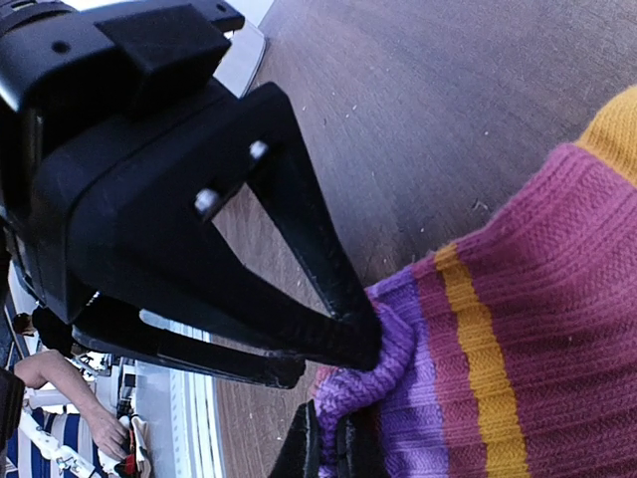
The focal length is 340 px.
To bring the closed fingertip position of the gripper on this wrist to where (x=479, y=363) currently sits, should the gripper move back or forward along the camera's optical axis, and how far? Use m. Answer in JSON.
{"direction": "back", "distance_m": 0.026}

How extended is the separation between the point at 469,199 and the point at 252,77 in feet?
0.976

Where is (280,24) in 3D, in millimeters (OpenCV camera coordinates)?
(-41, -200, 273)

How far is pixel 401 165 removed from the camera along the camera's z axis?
108 millimetres

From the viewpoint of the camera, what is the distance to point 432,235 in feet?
0.301

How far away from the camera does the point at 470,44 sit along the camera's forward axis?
0.296 feet

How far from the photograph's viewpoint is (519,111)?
0.074 m

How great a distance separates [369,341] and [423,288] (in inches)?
0.78

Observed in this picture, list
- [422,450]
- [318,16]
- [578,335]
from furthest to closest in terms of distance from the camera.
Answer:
1. [318,16]
2. [422,450]
3. [578,335]

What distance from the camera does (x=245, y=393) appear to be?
0.547 feet

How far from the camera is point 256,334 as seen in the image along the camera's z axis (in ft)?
0.210

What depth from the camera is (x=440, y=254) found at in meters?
0.083

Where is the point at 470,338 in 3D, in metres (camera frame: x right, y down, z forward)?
(0.034, 0.023, 0.070)

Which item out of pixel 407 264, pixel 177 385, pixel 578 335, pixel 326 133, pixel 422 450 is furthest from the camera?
pixel 177 385

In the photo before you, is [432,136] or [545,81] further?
[432,136]

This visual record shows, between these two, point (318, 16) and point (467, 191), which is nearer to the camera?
point (467, 191)

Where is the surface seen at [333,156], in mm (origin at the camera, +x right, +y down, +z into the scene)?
(5, -35, 143)

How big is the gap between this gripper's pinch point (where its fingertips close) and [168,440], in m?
0.305

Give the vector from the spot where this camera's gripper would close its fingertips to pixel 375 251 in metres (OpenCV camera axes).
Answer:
(0.015, -0.050, 0.018)

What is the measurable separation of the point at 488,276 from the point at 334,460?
63 millimetres

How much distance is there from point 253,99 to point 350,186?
0.212 ft

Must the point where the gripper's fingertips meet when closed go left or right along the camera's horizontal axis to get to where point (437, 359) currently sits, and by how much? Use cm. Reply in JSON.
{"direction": "right", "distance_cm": 2.6}

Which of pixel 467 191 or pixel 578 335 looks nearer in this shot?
pixel 578 335

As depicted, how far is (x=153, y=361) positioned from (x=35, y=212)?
6.5 centimetres

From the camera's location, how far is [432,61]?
104 millimetres

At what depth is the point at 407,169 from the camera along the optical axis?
0.105m

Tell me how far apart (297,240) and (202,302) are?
36 mm
